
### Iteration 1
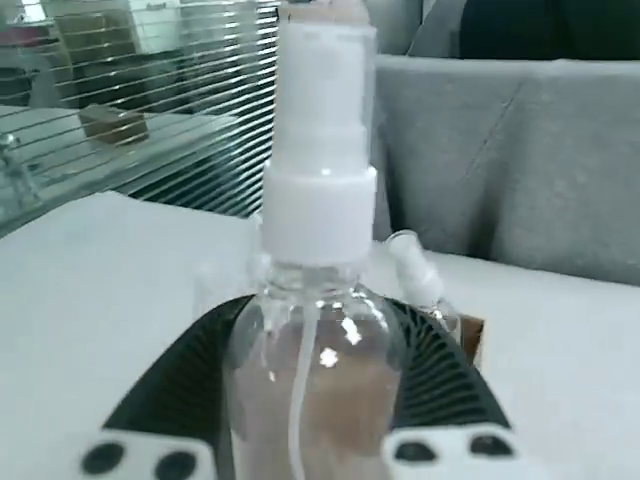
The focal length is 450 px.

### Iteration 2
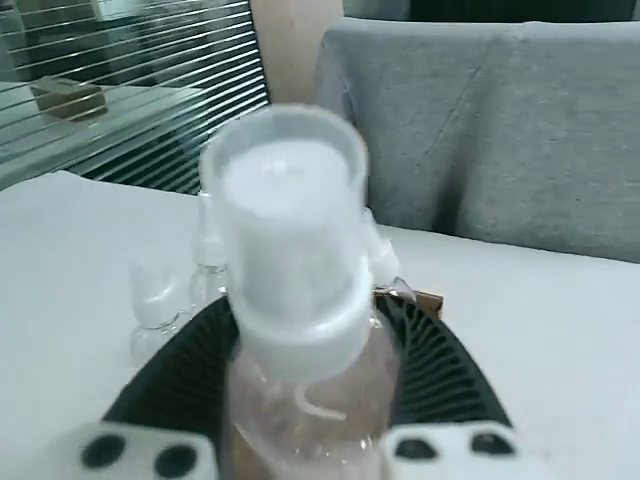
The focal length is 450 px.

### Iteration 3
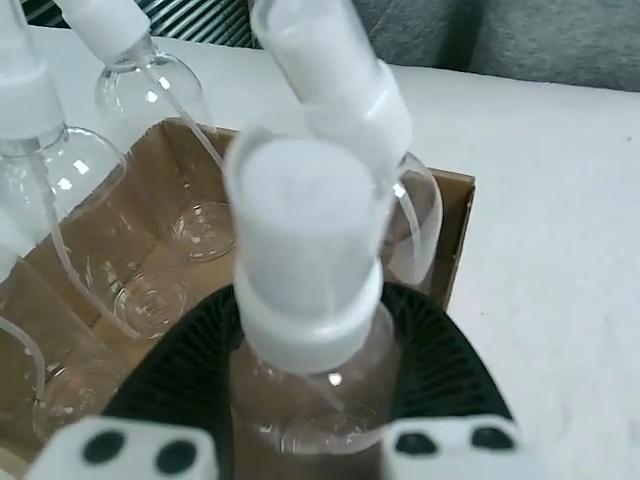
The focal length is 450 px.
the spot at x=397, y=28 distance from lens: 12 inches
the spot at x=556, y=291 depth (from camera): 8 inches
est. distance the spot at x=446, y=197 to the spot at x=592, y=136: 5 inches
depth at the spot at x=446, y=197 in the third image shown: 8 inches
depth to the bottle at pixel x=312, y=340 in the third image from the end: 4 inches
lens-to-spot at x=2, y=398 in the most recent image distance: 7 inches
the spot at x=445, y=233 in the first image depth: 18 inches
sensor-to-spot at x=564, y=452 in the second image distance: 10 inches
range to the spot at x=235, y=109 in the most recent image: 12 inches
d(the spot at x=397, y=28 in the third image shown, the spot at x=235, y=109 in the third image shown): 5 inches
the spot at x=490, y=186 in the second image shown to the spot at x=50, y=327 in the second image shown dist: 16 inches
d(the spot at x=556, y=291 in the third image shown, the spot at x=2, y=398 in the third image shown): 9 inches
